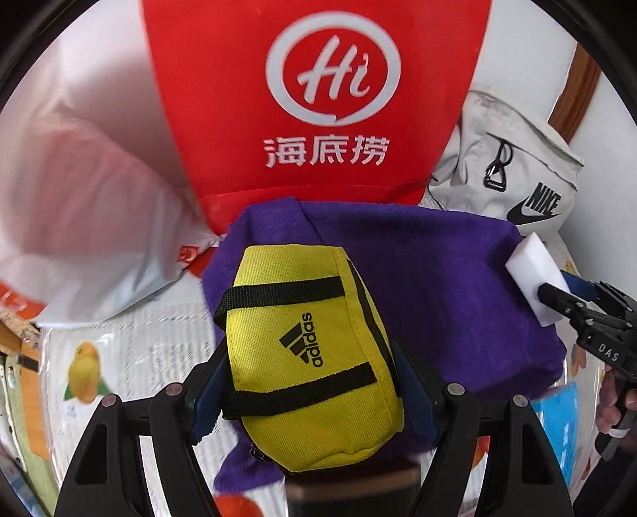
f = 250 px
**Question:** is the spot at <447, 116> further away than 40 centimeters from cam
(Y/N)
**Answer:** N

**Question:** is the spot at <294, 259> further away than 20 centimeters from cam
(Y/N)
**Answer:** N

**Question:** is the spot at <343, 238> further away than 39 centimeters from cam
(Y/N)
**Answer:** N

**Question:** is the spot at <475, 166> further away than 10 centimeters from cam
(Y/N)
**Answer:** Y

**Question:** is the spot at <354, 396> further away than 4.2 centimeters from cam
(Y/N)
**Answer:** Y

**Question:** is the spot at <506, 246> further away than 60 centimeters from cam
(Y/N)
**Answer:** N

